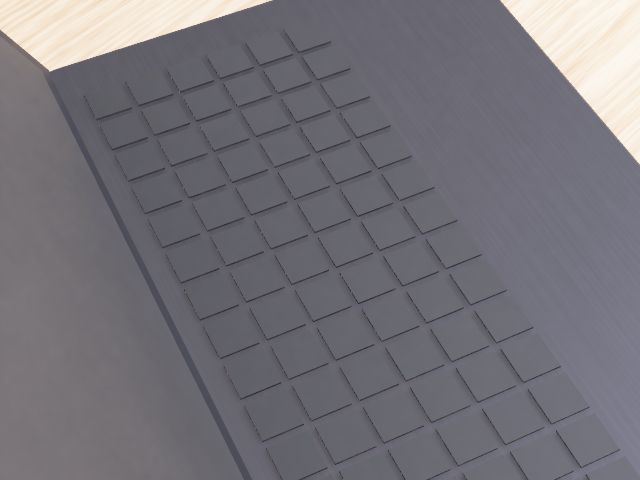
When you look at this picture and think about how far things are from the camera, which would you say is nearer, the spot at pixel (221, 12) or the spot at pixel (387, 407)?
spot at pixel (387, 407)
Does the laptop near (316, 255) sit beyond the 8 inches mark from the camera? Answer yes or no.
Yes.
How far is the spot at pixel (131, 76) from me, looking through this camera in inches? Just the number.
21.8
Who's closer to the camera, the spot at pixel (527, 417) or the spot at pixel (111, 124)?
spot at pixel (527, 417)
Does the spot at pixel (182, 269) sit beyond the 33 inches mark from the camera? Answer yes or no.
No.
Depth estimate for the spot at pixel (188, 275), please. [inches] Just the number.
19.1
